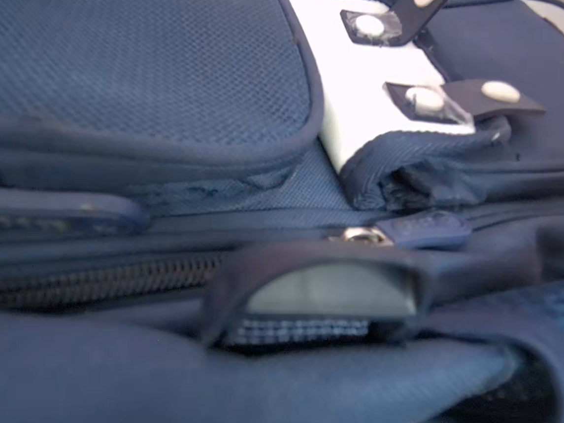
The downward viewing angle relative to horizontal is 57°.
